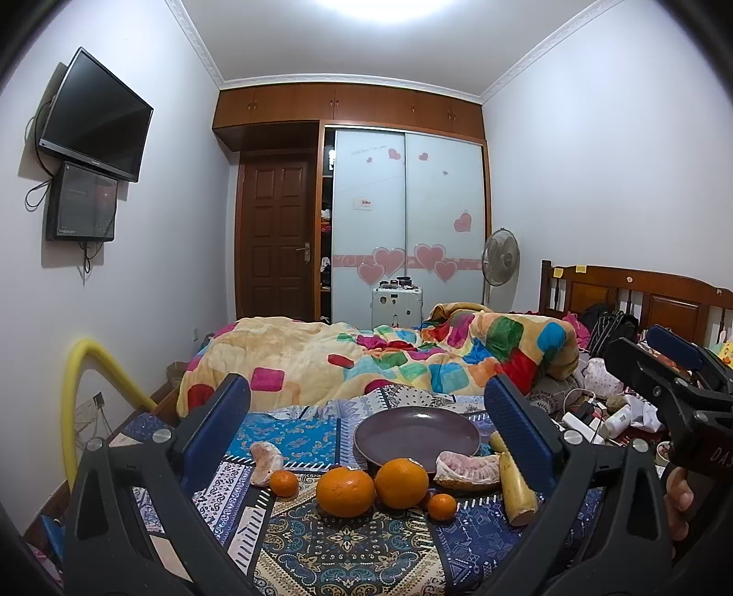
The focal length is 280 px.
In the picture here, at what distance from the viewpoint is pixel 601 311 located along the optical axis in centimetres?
103.5

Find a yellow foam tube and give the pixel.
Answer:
(69, 405)

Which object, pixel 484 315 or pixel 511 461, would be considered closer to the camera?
pixel 511 461

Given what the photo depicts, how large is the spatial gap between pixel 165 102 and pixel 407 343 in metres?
2.038

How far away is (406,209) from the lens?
227.9 cm

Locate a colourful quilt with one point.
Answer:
(376, 362)

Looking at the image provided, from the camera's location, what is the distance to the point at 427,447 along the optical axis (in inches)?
14.94

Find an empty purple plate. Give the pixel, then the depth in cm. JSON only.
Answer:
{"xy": [416, 438], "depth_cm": 40.6}

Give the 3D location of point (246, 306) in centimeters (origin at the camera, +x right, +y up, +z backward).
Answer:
(-127.2, -11.4, -278.4)

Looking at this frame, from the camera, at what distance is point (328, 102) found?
6.681 feet

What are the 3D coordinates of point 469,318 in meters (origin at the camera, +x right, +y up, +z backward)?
(0.402, -0.091, -1.060)

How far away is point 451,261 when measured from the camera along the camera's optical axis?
7.749ft

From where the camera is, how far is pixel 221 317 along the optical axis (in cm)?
257.1

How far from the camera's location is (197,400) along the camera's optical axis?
0.644m

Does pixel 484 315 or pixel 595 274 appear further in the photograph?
pixel 595 274

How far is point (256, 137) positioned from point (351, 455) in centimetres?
279.2

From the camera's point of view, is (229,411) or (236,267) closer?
(229,411)

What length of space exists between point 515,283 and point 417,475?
2.125 metres

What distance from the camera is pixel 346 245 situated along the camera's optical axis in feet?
7.457

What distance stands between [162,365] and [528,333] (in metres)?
1.944
